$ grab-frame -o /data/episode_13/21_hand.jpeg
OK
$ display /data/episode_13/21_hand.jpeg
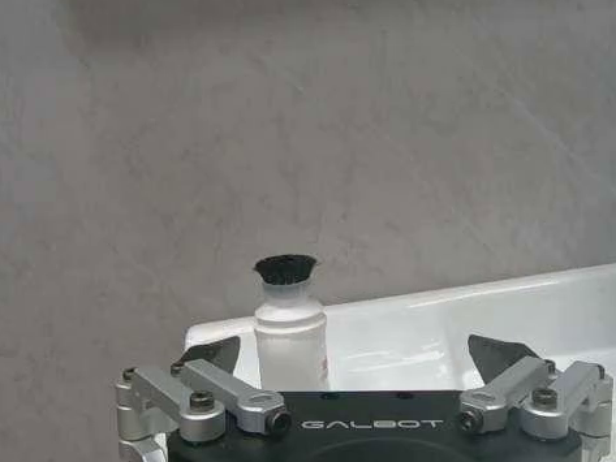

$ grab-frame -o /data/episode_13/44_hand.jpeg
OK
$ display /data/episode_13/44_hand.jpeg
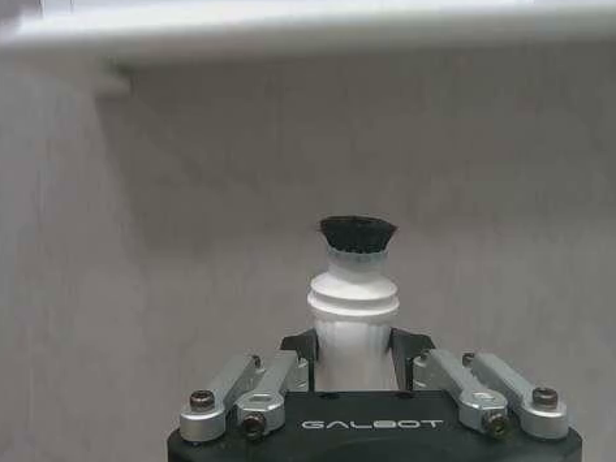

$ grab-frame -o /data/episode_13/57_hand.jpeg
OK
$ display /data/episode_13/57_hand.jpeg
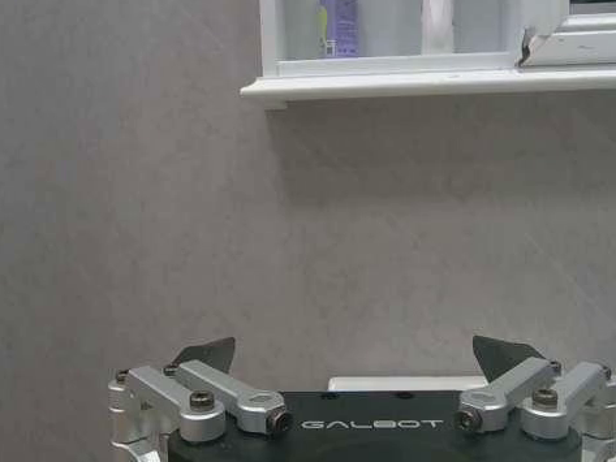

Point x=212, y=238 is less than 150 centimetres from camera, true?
yes
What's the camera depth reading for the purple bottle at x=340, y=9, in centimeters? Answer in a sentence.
From where the picture was taken, the purple bottle at x=340, y=9 is about 56.3 centimetres away.
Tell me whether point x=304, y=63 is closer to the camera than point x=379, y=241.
yes
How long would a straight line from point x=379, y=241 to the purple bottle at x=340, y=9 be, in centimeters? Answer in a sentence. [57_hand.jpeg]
A string stretched from point x=379, y=241 to the purple bottle at x=340, y=9 would measure 28.2 centimetres.
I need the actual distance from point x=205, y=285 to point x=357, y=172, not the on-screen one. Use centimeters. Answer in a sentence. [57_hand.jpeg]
Taking depth into account, point x=205, y=285 and point x=357, y=172 are 25.4 centimetres apart.
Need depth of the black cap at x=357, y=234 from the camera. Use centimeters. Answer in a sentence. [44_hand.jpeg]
Looking through the camera, the black cap at x=357, y=234 is about 20.1 centimetres away.
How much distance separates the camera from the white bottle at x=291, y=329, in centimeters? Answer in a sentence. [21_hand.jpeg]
From the look of it, the white bottle at x=291, y=329 is 25.7 centimetres from the camera.
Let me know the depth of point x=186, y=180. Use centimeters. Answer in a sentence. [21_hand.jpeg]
The z-distance from the camera to point x=186, y=180 is 42.0 centimetres.
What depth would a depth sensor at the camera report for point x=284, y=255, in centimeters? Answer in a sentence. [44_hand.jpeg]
The estimated depth of point x=284, y=255 from the camera is 39.1 centimetres.
